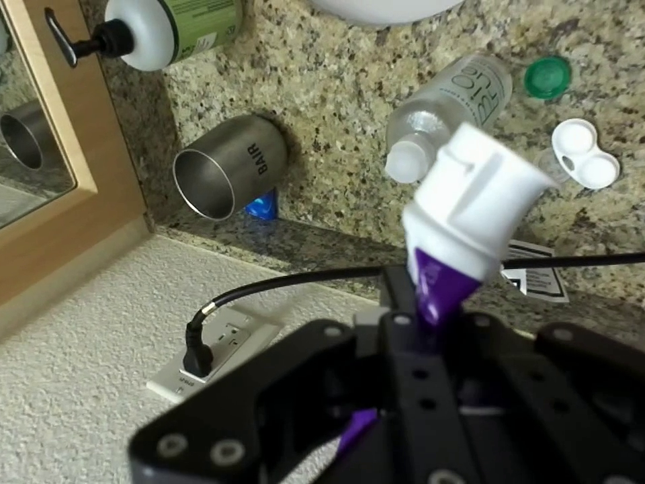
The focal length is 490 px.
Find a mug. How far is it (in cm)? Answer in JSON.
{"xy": [261, 152], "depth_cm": 49.9}
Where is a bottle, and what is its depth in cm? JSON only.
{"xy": [449, 101], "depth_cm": 31.9}
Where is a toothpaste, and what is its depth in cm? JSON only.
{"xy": [469, 218], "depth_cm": 12.3}
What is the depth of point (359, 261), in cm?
53.3
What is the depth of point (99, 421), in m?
0.424
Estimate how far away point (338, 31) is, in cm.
45.1
